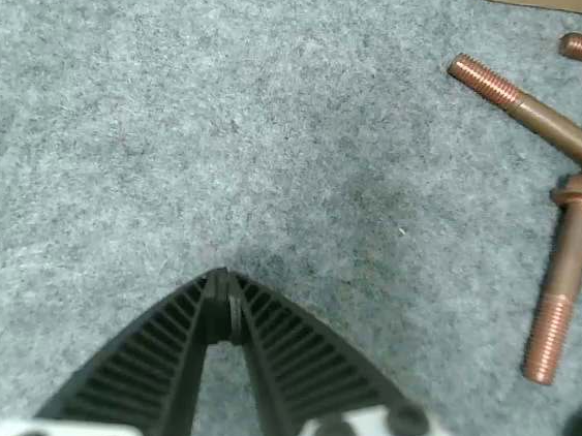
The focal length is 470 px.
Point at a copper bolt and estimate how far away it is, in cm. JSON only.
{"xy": [574, 44], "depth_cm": 18.8}
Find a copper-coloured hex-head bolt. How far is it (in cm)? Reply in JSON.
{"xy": [567, 267], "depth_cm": 16.1}
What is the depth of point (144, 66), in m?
0.166
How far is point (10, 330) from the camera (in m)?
0.139
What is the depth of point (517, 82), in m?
0.188
